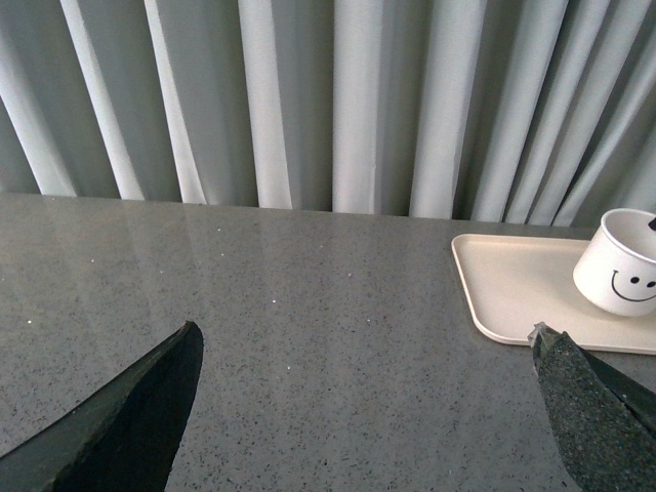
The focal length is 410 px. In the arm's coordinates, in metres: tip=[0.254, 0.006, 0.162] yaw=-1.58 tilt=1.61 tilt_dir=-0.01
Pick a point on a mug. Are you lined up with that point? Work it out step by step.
Mug: at (616, 267)
Going straight down, the gripper lands: below the image
Gap right in the image ≈ 0.285 m
Gap up in the image ≈ 0.274 m
Image right, in the arm's axes = (cos(yaw), sin(yaw)) = (cos(-1.58), sin(-1.58)) = (-0.009, -1.000)
Image up, in the arm's axes = (-sin(yaw), cos(yaw)) = (1.000, -0.009)
Move = gap right * image right + gap up * image up = 0.285 * (-0.009, -1.000) + 0.274 * (1.000, -0.009) = (0.271, -0.287) m
Target = tip + move = (0.254, 0.006) + (0.271, -0.287) = (0.525, -0.281) m
Distance to move = sqrt(0.271^2 + (-0.287)^2) = 0.395 m
Lined up (within 0.02 m)? 0.395 >= 0.02, so no
